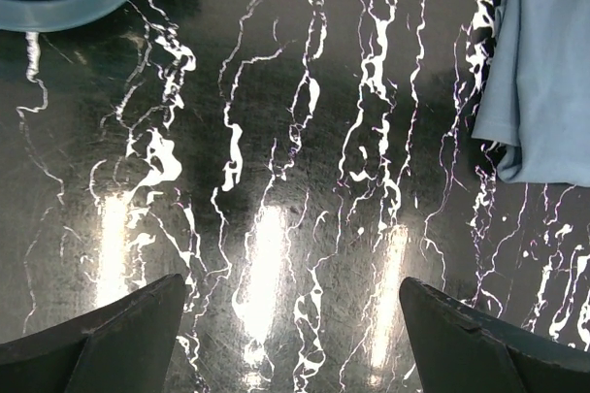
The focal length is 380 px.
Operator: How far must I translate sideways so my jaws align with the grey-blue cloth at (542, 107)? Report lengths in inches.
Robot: 8 right
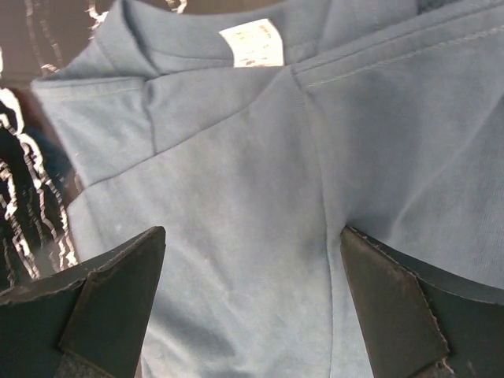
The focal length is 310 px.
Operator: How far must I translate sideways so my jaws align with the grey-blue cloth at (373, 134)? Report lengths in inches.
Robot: 2 right
